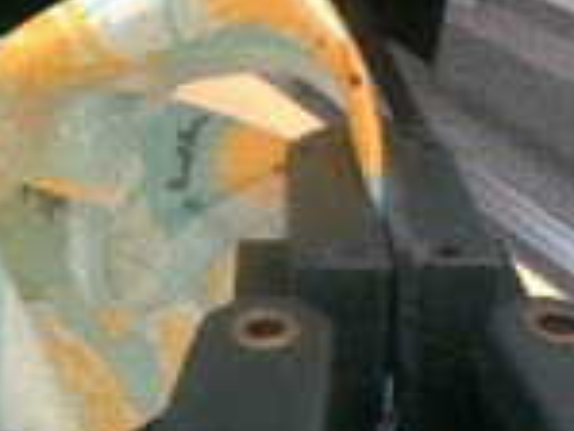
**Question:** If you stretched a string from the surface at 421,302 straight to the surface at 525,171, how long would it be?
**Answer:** 1.52 metres.

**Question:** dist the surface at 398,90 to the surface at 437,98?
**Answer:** 0.16 metres.

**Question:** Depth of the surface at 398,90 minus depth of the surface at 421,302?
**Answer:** 1.48 metres.

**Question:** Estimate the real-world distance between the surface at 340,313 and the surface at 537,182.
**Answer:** 1.50 metres.

